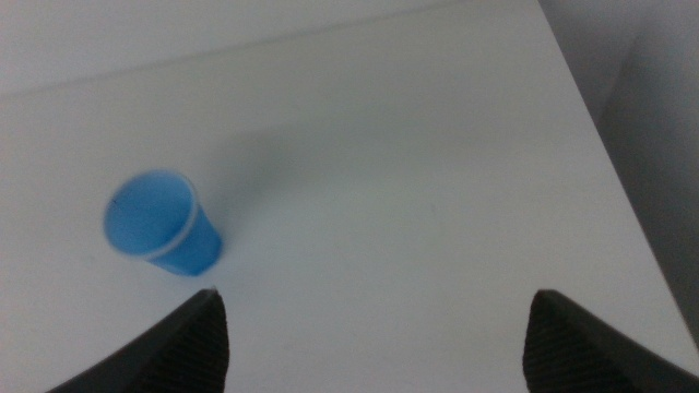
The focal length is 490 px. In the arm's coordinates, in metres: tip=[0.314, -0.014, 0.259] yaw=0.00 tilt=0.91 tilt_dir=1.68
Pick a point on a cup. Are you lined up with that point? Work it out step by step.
Cup: at (162, 223)
Spot straight below the gripper: below the image
Offset right in the image: about -0.195 m
Offset up in the image: about 0.164 m
Image right, in the arm's axes = (cos(yaw), sin(yaw)) = (cos(0.00), sin(0.00)) = (1.000, 0.000)
Image up, in the arm's axes = (-sin(yaw), cos(yaw)) = (0.000, 1.000)
Move = offset right * image right + offset up * image up = -0.195 * (1.000, 0.000) + 0.164 * (0.000, 1.000) = (-0.195, 0.164) m
Target = tip + move = (0.314, -0.014) + (-0.195, 0.164) = (0.119, 0.150) m
Distance to move = sqrt((-0.195)^2 + 0.164^2) = 0.255 m
Lined up (within 0.02 m)? 0.255 >= 0.02, so no
